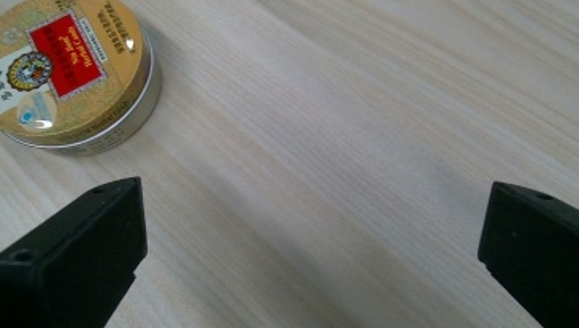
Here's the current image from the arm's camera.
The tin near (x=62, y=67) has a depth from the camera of 0.13m.
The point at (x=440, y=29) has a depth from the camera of 0.16m.
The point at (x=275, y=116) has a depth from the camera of 0.15m.
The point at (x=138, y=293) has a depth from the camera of 0.13m.
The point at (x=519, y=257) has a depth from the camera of 0.08m.
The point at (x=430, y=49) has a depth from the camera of 0.16m.
